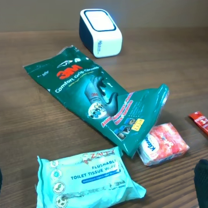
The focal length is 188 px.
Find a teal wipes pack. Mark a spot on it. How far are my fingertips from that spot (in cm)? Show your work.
Where the fingertips would meet: pixel (96, 170), depth ≈ 9.5 cm
Teal wipes pack: pixel (87, 175), depth ≈ 22.6 cm
Forward = object depth − fingertip depth = 22.6 − 9.5 = 13.1 cm
Right of the fingertips ≈ -1.2 cm
Down from the fingertips ≈ 5.3 cm
Total distance = √(forward² + right² + down²) = √(13.1² + (-1.2)² + 5.3²) = 14.2 cm
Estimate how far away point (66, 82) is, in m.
0.370
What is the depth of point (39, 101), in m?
0.352
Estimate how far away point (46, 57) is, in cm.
47.4
